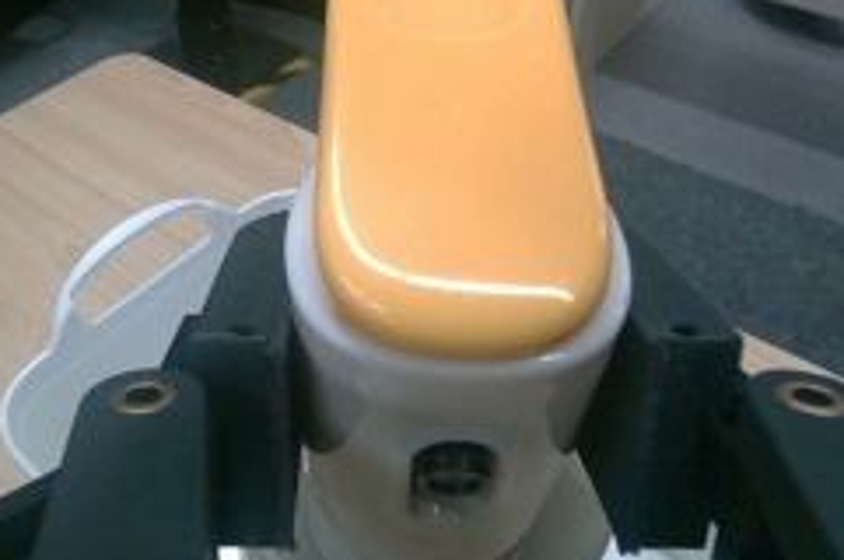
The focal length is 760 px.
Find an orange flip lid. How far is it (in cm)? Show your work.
Pixel: (464, 236)
Endpoints: (320, 145), (590, 145)
Apparent size = 590 - 320 = 270 px
True size ≈ 2.7 cm
Depth = focal length * true size / apparent size = 760 * 2.7 / 270 = 7.6 cm
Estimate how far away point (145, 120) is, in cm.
57.8
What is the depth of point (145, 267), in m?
0.463
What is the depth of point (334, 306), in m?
0.071
